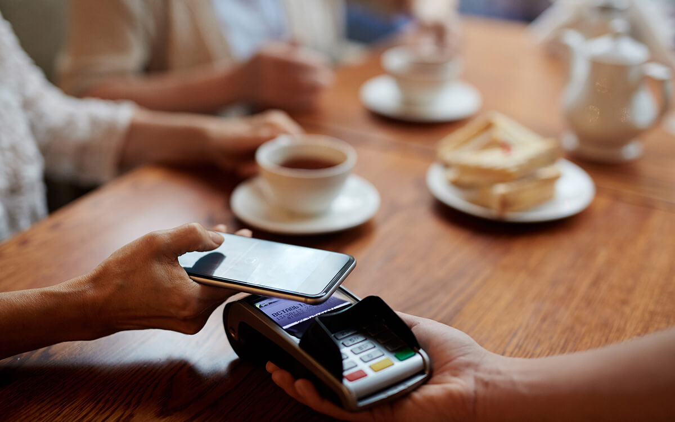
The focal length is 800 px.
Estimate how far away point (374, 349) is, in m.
0.568
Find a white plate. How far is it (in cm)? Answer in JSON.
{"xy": [550, 210], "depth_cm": 79.7}
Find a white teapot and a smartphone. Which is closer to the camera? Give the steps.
White teapot: at (611, 95), depth ≈ 89.9 cm
Smartphone: at (270, 268), depth ≈ 60.6 cm
Compare the depths: 60.6 < 89.9
Closer: smartphone
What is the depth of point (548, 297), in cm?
68.5
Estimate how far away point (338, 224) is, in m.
0.753
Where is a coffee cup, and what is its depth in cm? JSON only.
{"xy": [304, 171], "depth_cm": 79.7}
